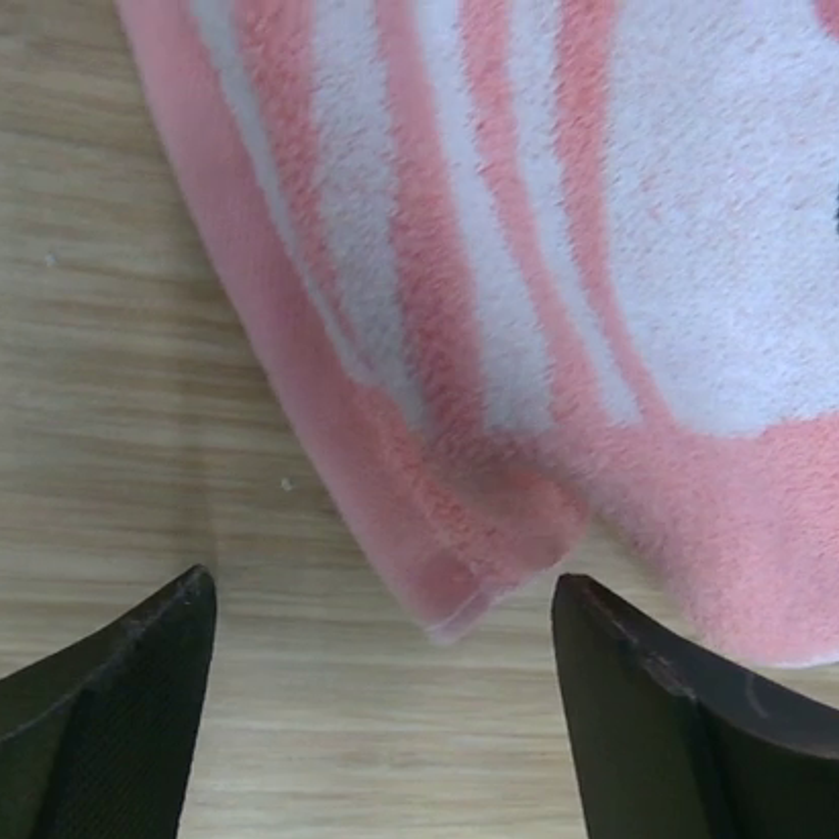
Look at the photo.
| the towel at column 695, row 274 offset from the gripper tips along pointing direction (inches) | 1.5 |
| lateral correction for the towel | right |
